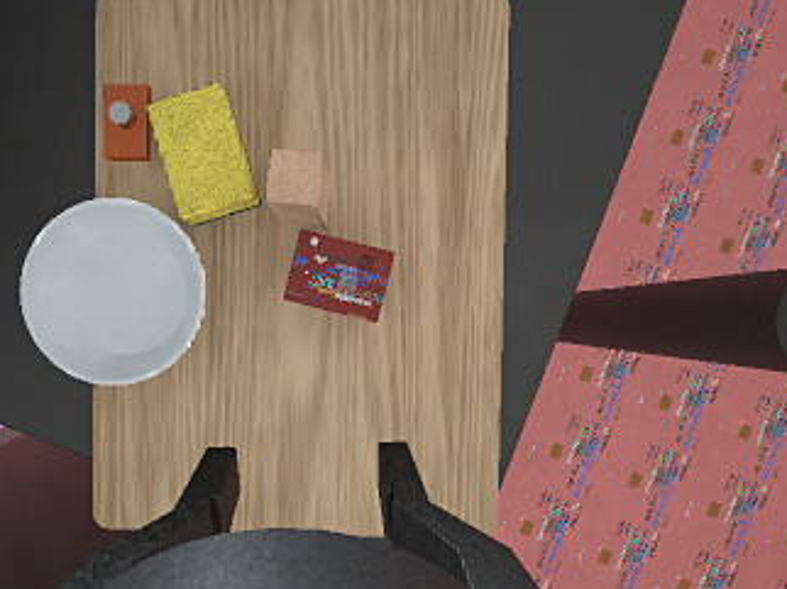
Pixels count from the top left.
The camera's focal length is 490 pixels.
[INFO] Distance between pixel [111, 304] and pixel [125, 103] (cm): 16.1 cm
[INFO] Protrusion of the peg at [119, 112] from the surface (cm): 1.2 cm
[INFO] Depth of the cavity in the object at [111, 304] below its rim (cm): 2.4 cm
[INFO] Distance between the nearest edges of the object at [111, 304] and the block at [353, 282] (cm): 6.1 cm
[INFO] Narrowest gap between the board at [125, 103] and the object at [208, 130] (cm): 1.0 cm
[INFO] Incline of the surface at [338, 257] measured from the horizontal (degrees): 0 deg
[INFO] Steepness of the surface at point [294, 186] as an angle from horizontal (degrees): 0 deg
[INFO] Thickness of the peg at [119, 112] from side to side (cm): 1.8 cm
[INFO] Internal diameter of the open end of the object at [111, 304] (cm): 14.1 cm
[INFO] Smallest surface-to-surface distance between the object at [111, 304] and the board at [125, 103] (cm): 4.1 cm
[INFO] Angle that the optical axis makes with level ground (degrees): 85 deg
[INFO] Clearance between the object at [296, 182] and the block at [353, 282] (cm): 0.7 cm
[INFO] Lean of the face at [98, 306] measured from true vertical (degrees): 90 deg
